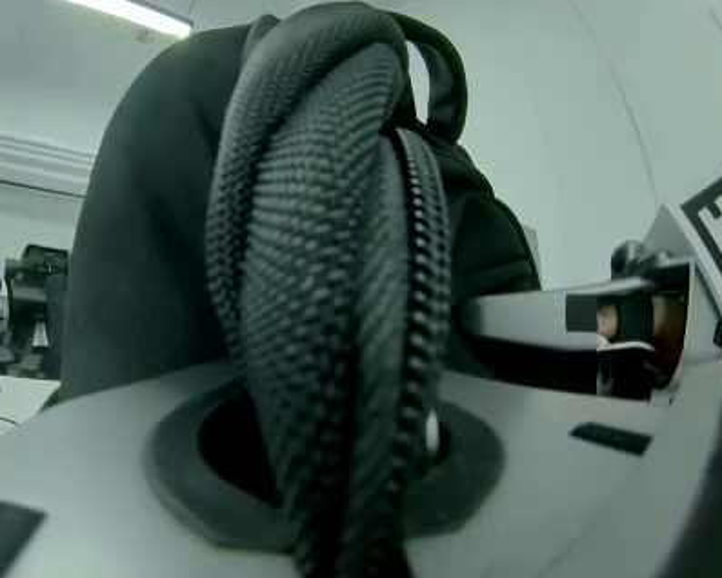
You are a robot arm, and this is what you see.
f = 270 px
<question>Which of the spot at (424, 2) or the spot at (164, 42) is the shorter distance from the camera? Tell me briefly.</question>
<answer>the spot at (424, 2)</answer>
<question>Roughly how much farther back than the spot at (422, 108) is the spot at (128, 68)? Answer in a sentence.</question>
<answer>That's about 248 mm.</answer>
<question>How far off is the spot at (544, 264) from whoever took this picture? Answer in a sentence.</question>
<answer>The camera is 910 mm from the spot at (544, 264).</answer>
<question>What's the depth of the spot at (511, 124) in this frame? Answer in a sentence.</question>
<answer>It's 916 mm away.</answer>
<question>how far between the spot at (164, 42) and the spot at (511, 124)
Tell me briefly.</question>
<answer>Roughly 2701 mm.</answer>
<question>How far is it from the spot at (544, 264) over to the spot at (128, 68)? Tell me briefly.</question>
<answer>Looks like 3415 mm.</answer>
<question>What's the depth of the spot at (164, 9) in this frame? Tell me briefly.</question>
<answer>Close to 879 mm.</answer>
